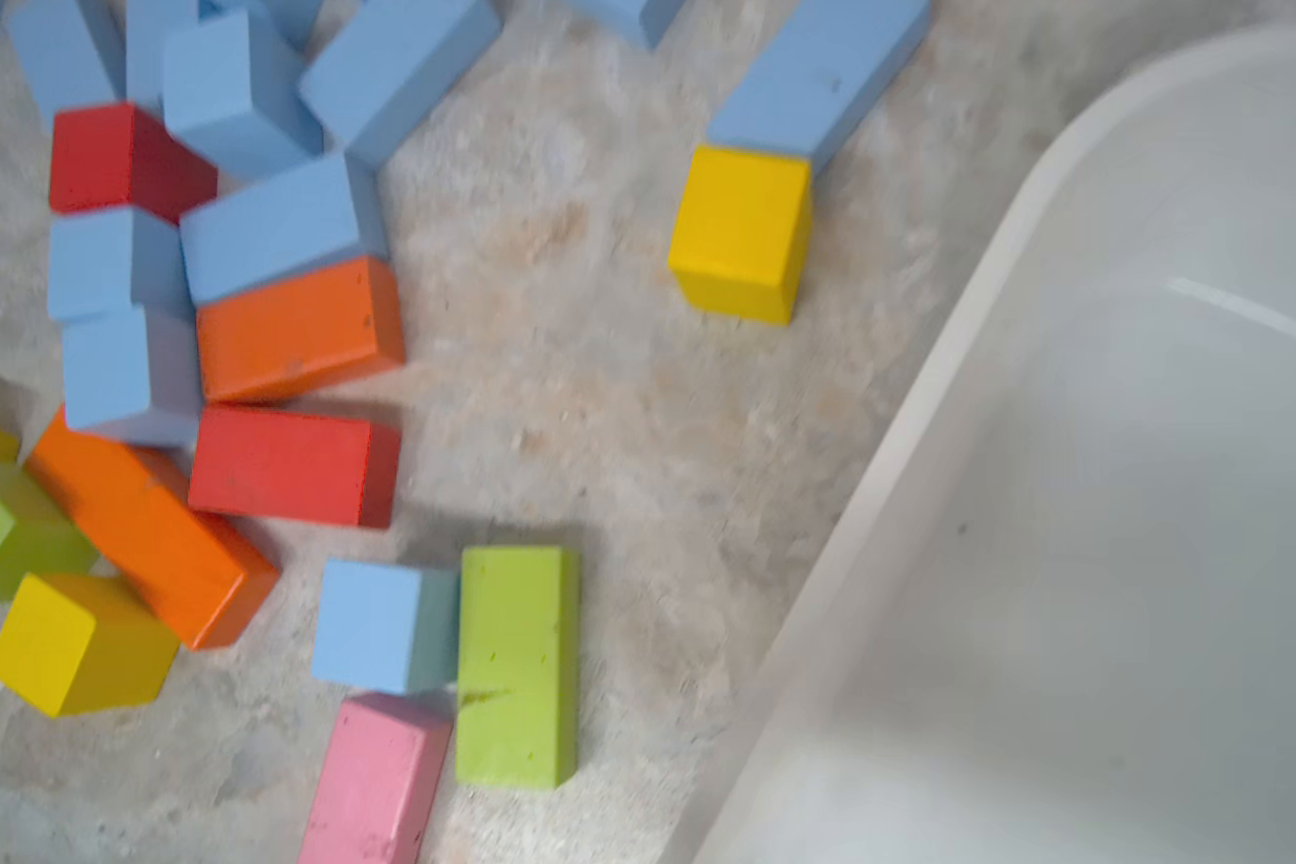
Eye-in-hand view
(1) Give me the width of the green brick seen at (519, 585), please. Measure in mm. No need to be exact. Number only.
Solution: 33
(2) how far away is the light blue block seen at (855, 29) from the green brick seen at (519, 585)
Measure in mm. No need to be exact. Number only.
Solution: 172
